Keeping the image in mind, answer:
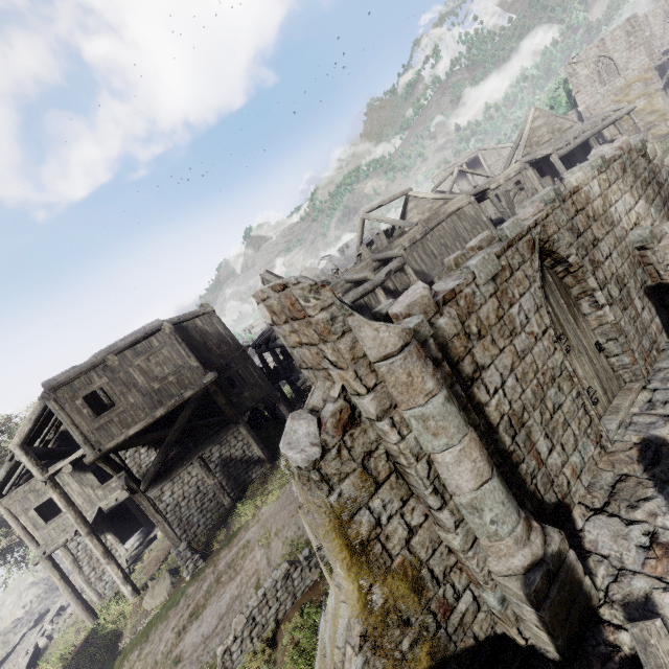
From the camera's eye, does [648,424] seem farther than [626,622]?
Yes

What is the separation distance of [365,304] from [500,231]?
12915 mm

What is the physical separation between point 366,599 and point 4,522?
98.9 ft

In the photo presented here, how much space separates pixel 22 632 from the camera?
2092 centimetres

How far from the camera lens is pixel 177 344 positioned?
1370 centimetres

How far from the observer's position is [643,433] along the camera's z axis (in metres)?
6.42

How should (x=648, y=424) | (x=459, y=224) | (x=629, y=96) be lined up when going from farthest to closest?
1. (x=629, y=96)
2. (x=459, y=224)
3. (x=648, y=424)

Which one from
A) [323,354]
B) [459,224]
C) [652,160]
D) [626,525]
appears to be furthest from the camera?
[459,224]

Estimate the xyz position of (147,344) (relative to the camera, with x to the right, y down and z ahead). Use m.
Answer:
(-7.41, 0.39, 13.28)

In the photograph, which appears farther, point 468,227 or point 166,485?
point 468,227

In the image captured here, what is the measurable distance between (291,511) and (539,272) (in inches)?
432

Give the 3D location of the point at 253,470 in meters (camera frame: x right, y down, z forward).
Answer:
(-3.98, 6.71, 16.45)

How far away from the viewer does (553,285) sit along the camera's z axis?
692 cm

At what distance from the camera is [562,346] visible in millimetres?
6270

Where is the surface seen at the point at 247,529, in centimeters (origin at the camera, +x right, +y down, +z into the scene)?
(-335, 748, 1284)

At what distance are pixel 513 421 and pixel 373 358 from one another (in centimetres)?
317

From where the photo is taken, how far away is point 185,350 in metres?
13.8

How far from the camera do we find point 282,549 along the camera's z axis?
10.6 m

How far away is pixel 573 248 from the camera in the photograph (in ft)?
22.7

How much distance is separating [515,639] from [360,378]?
446 cm

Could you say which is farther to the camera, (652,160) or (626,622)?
(652,160)

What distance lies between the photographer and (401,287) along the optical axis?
2017 centimetres

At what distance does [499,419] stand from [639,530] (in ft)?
8.68
